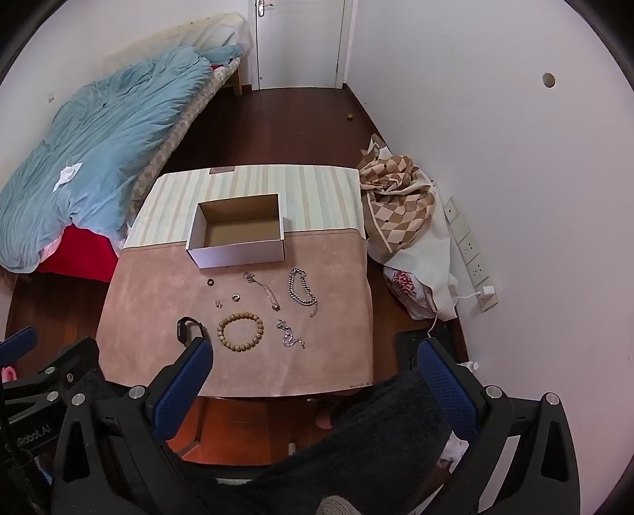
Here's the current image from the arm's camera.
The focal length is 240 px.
Along the viewing direction, how far away is the empty white cardboard box at column 241, row 249 (centimetres)? A rough figure will do. Leave out the unit.
42
Along the viewing direction, how far away is point column 274, row 435 (centimetres)? A rough figure will do. Leave out the unit.
66
Along the viewing direction, how far away is the pink mat at column 158, row 300 (centimetres)? A rough figure will do. Leave out the unit.
42
Along the viewing direction, how far away is point column 315, row 410 (centimetres)? A rough figure will do. Leave out the unit.
71
Along the viewing direction, how far away is point column 446, row 256 (centimetres)? A rough figure will do. Leave out the unit.
81
Along the viewing direction, how far away is point column 226, row 431 (centimetres)? A rough figure will do. Leave out the unit.
65
From where the camera is, is point column 232, row 448 the more distant one compared to point column 379, row 318?
No
